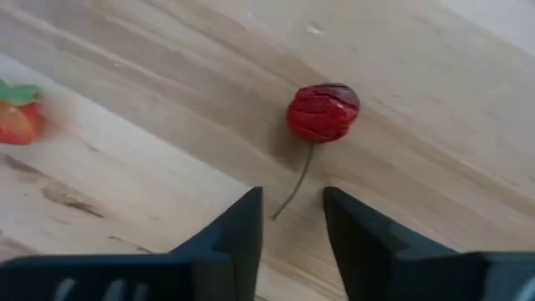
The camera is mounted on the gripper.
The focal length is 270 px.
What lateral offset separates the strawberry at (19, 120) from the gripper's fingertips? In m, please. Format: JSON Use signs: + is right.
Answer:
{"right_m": -0.113}
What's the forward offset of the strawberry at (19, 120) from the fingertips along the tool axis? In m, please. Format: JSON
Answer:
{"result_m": 0.010}
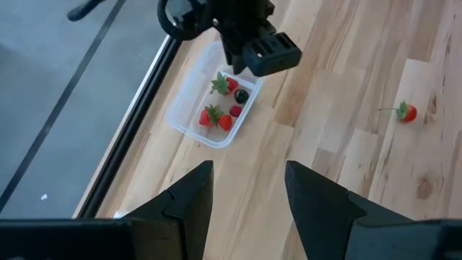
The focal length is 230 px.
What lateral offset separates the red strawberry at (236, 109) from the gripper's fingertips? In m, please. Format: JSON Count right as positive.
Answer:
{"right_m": -0.005}
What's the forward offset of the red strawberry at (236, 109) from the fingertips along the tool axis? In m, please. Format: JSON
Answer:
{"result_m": 0.310}
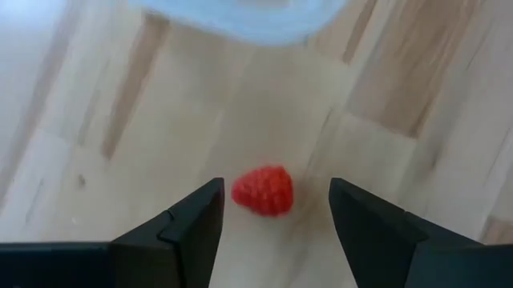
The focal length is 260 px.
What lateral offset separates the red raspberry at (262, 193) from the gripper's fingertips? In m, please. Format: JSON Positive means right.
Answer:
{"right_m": -0.008}
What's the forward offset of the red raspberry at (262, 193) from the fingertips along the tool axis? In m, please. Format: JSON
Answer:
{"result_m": 0.008}
